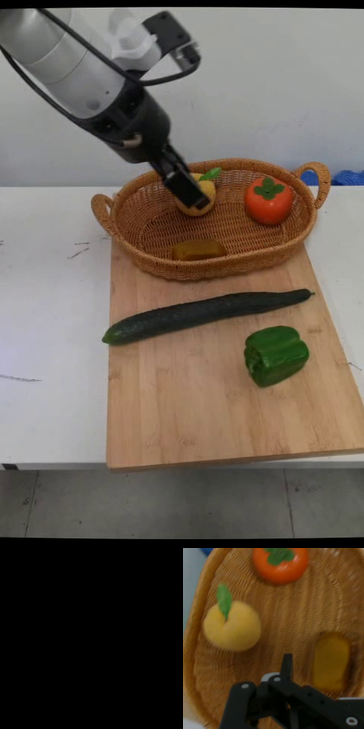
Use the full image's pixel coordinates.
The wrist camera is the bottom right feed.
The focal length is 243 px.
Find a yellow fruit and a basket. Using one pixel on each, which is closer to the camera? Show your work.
Yellow fruit: at (232, 630), depth ≈ 34.3 cm
Basket: at (297, 616), depth ≈ 41.1 cm
Depths: 34.3 < 41.1
Answer: yellow fruit
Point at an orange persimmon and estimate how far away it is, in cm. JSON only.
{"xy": [281, 557], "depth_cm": 38.5}
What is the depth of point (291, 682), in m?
0.13
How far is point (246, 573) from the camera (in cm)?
42.5
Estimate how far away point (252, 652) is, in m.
0.40
